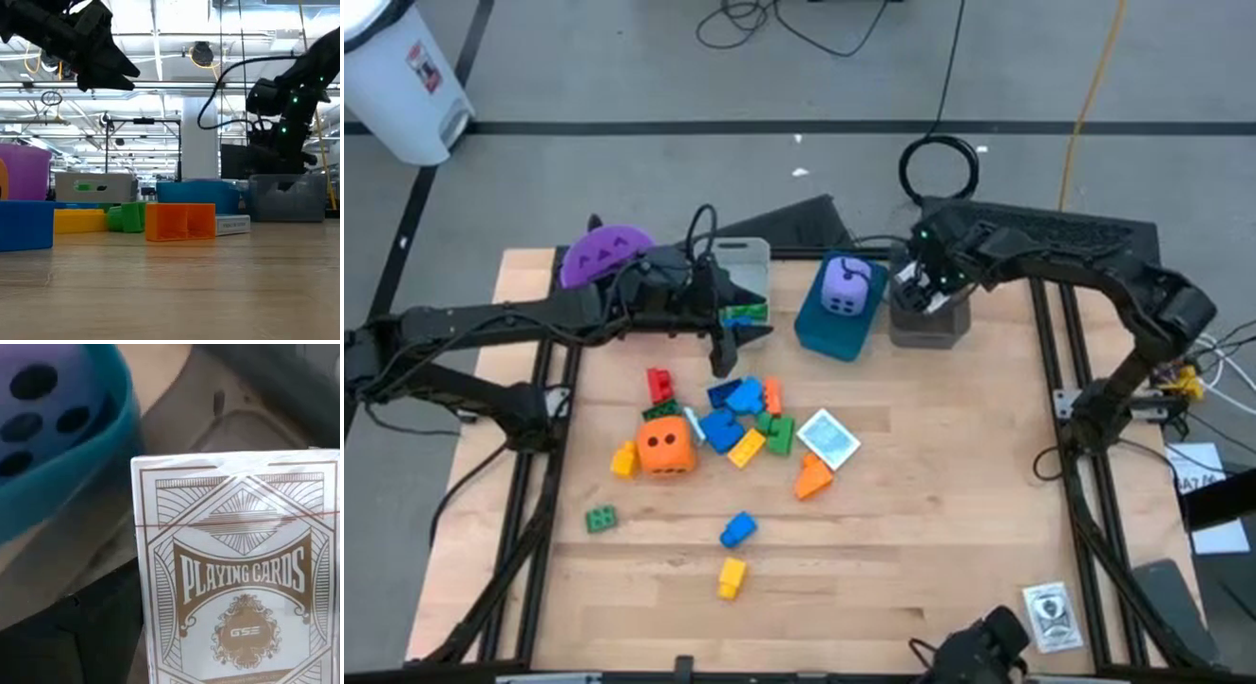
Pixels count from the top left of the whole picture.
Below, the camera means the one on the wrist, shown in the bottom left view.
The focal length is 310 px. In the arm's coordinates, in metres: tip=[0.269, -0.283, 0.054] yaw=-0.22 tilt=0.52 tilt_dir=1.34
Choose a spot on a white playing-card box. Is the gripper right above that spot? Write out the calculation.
White playing-card box: pixel (236, 571)
Where the gripper would land: (239, 567)
Offset right in the image ≈ -0.003 m
Offset up in the image ≈ -0.001 m
Image right, in the arm's axes = (cos(yaw), sin(yaw)) = (cos(-0.22), sin(-0.22)) = (0.976, -0.218)
Image up, in the arm's axes = (-sin(yaw), cos(yaw)) = (0.218, 0.976)
Move = offset right · image right + offset up · image up = -0.003 · (0.976, -0.218) + (-0.001) · (0.218, 0.976) = (-0.003, 0.000) m
New position = tip + move = (0.269, -0.283) + (-0.003, 0.000) = (0.266, -0.283) m
Length of the move = √((-0.003)² + 0.000²) = 0.003 m
Lined up (within 0.02 m)? 0.003 < 0.02, so yes
